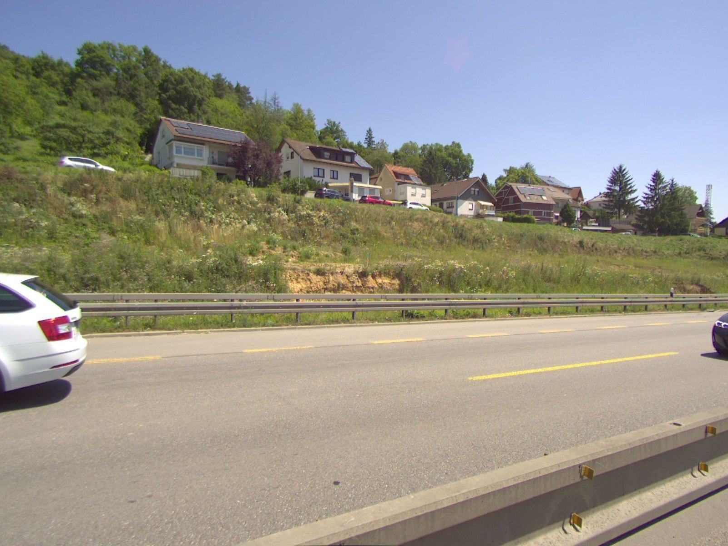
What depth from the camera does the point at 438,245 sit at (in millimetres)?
45163

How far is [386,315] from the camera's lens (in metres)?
14.9

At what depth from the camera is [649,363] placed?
8061 millimetres

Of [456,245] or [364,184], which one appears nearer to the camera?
[456,245]

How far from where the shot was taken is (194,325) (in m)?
11.3

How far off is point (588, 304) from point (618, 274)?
12231mm

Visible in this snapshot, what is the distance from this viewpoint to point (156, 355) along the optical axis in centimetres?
771

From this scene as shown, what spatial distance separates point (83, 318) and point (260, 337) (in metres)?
5.18

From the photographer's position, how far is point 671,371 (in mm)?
7475

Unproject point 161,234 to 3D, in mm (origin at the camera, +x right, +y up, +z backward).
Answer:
(-11411, 2088, -24951)

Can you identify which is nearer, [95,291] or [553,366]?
[95,291]

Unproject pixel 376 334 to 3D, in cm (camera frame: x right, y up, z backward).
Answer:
(30, -148, -1120)

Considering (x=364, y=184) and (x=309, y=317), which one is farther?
(x=364, y=184)

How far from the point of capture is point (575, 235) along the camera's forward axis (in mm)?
70885

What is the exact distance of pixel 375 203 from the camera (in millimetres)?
48793

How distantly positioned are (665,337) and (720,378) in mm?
5309

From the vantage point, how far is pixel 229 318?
1216cm

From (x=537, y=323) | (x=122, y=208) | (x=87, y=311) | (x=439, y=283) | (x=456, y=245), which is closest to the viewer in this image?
(x=87, y=311)

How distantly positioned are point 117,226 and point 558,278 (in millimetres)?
25865

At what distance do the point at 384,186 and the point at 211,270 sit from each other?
64.2 meters

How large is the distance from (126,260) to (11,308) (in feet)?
35.0

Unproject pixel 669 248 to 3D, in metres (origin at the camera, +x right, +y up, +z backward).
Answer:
(53.57, 4.17, -80.20)

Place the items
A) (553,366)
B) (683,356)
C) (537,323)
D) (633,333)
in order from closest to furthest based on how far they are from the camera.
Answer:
(553,366) < (683,356) < (633,333) < (537,323)
